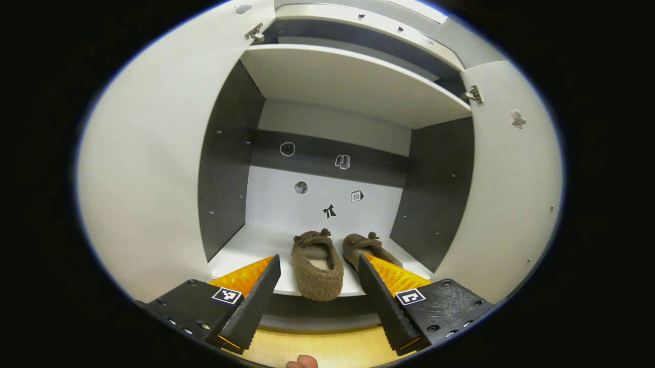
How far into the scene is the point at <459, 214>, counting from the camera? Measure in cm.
27.0
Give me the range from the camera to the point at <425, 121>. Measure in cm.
36.9
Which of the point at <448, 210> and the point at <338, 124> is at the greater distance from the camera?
point at <338, 124>
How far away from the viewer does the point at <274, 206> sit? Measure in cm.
47.6
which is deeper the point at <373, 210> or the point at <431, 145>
point at <373, 210>
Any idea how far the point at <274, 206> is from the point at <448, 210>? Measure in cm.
47.9
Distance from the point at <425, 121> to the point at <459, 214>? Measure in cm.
29.6
